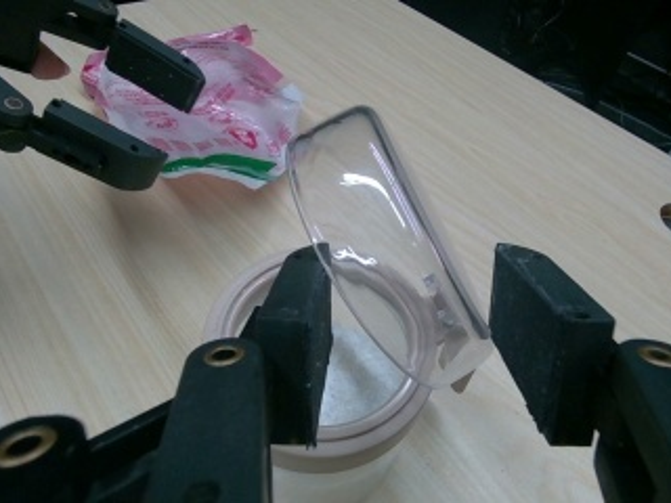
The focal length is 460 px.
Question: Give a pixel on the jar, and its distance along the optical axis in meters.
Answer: (x=231, y=300), 0.162 m

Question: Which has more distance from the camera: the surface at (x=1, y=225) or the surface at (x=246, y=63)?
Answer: The surface at (x=246, y=63) lies farther out.

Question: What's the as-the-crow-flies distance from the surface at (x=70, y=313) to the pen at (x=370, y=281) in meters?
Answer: I don't see any pen in this image.

